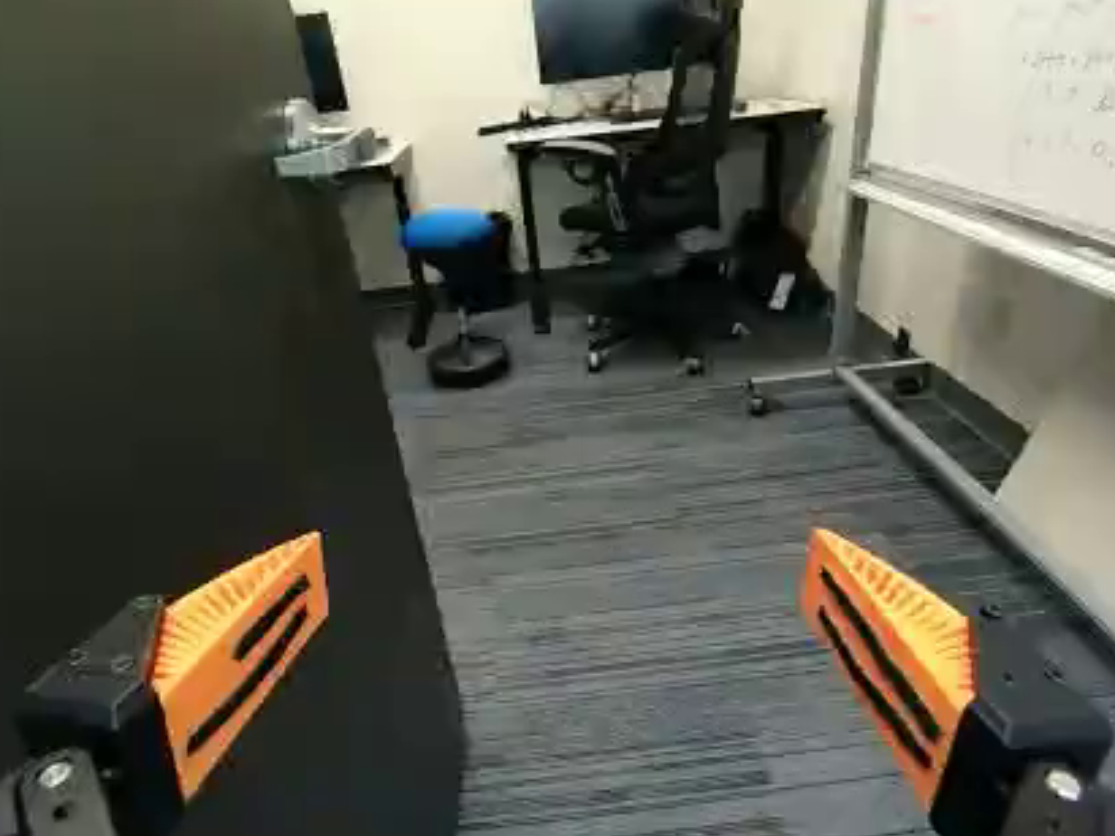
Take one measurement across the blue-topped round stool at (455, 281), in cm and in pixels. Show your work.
True size ≈ 63.8 cm
Endpoints: (455, 207), (455, 386)
Size in the image = 386 - 207 = 179 px
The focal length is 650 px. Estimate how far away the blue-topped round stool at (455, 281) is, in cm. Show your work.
Depth = focal length × true size / size in the image = 650 × 63.8 / 179 = 231.7 cm
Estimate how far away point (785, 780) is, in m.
1.031
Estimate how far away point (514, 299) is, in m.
3.206
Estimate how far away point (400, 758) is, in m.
0.741
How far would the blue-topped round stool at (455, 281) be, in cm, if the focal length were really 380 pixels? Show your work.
Depth = focal length × true size / size in the image = 380 × 63.8 / 179 = 135.4 cm
